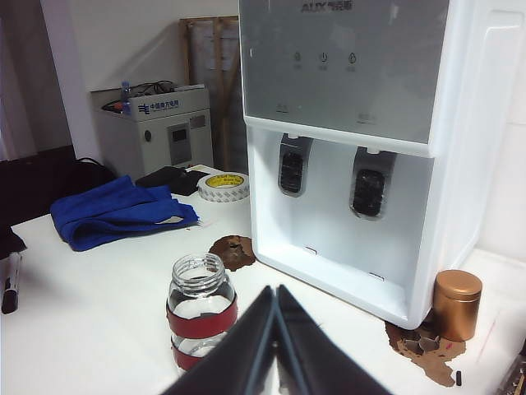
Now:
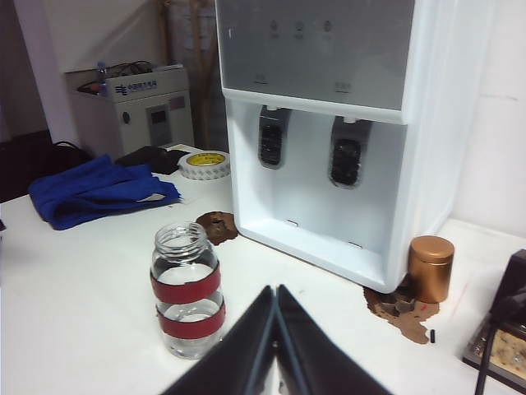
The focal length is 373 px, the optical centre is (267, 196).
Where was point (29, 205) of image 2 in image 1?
[50, 224]
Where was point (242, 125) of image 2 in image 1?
[263, 152]
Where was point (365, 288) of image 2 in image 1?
[386, 323]
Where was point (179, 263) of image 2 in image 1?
[196, 297]
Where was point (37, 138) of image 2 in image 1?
[61, 153]
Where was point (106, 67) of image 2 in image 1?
[130, 86]
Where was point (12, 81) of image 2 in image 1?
[40, 98]
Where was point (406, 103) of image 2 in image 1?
[433, 136]
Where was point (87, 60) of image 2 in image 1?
[112, 79]
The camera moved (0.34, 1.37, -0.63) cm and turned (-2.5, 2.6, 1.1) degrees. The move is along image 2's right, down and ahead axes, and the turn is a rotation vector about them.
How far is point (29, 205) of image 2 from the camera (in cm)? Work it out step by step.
In image 1: (50, 224)
Lens distortion: small
Without the rotation = (50, 224) rotated by (2.5, -2.6, -1.1) degrees = (28, 213)
Shift in y = 213 - 205 = 8 px, too small to triangulate
Depth ~ 66.6 cm
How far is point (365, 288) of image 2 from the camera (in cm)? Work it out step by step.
In image 1: (386, 323)
Lens distortion: small
Without the rotation = (386, 323) rotated by (2.5, -2.6, -1.1) degrees = (368, 301)
Shift in y = 301 - 288 = 13 px
Pixels from centre = 301 - 196 = 105 px
Depth = (focal length * move down - pixels from centre * move ahead) / shift = (373 * 1.37 - 105 * (-0.63)) / 13 = (511.01 - (-66.15)) / 13 = 577.16 / 13 = 44.4 cm
